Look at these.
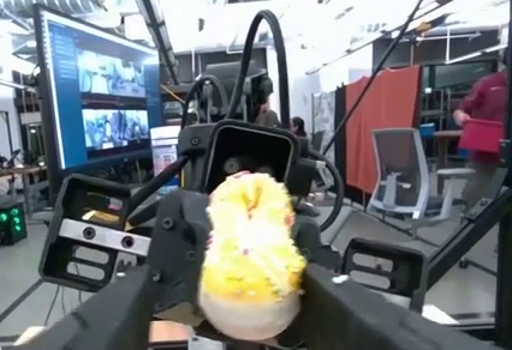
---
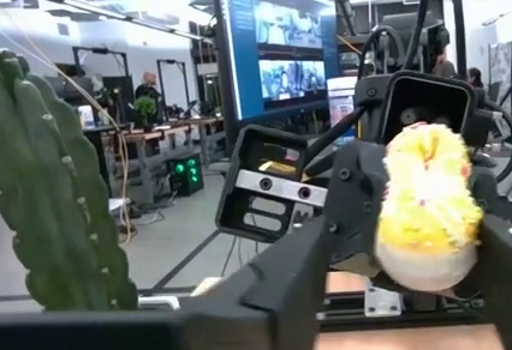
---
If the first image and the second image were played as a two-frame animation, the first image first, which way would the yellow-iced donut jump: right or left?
Right
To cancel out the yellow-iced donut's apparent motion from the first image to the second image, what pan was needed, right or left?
Right
